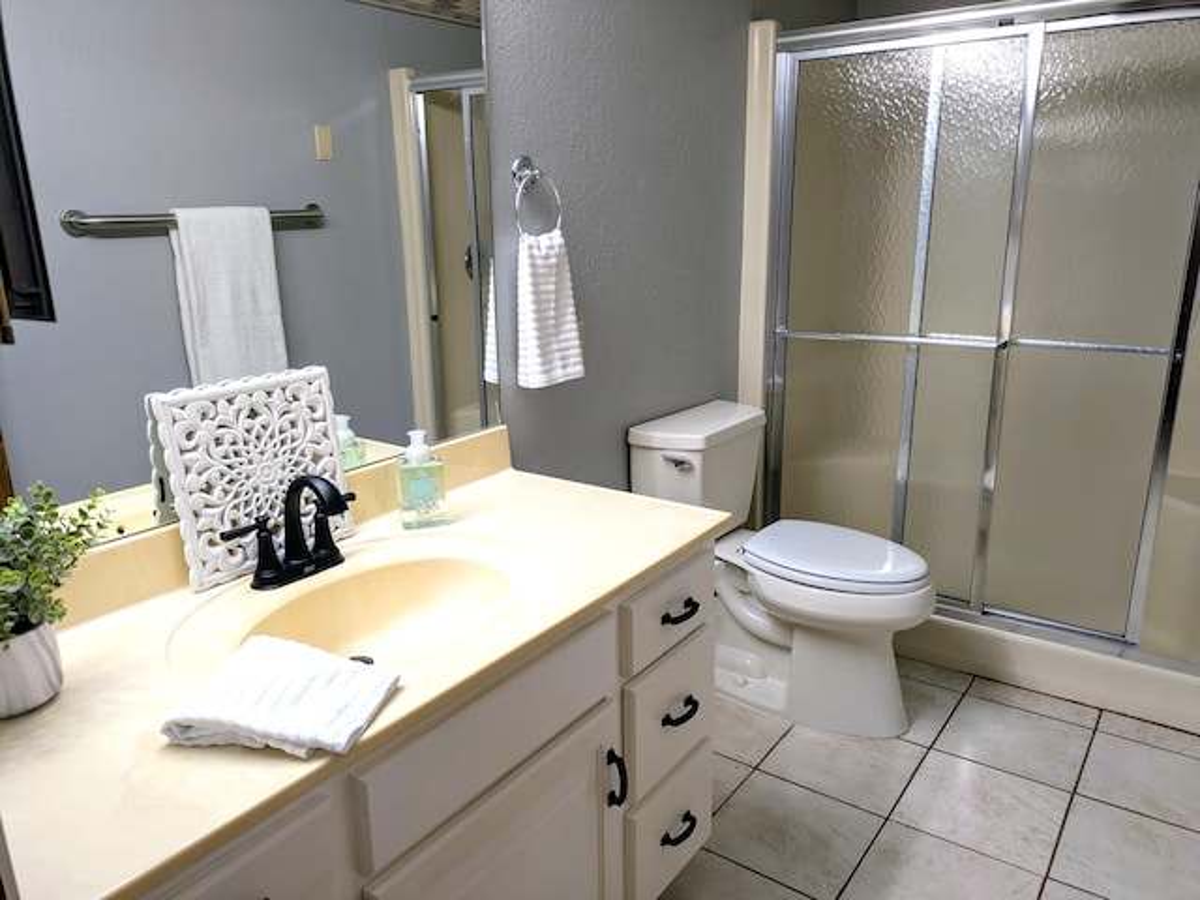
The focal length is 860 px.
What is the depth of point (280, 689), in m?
0.888
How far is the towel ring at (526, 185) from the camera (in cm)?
176.0
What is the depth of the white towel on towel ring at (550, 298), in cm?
179.4
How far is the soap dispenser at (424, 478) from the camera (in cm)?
150.3
